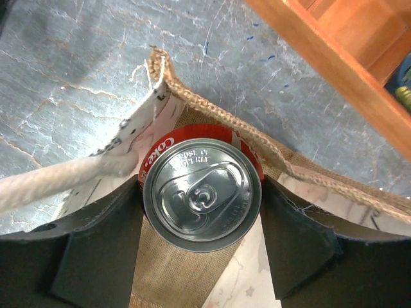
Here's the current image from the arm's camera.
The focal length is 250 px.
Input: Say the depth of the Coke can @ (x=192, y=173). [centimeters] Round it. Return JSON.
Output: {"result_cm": 12}
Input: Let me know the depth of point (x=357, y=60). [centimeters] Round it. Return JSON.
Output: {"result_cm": 24}
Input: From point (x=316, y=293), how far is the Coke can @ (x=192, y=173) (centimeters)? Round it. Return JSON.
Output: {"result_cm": 7}
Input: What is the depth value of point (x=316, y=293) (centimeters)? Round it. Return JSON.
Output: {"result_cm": 8}
